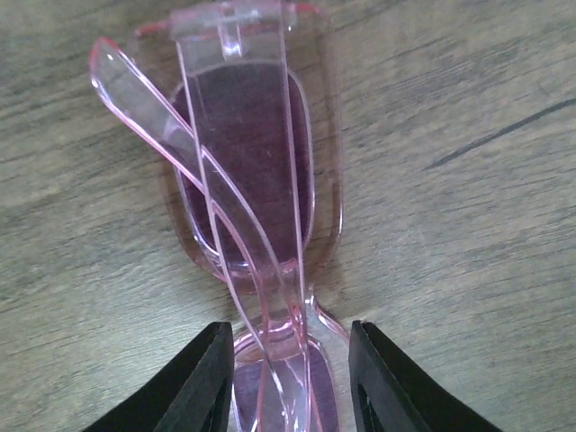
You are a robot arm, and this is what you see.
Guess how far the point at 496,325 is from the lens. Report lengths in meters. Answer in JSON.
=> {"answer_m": 0.111}
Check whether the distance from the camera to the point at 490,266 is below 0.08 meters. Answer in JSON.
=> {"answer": false}
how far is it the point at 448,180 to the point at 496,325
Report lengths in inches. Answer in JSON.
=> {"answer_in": 2.1}
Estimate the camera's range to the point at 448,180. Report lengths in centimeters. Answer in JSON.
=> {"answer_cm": 9.4}
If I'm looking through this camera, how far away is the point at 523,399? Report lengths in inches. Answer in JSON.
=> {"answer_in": 4.8}
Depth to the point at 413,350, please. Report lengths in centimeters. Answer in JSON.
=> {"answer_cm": 11.2}
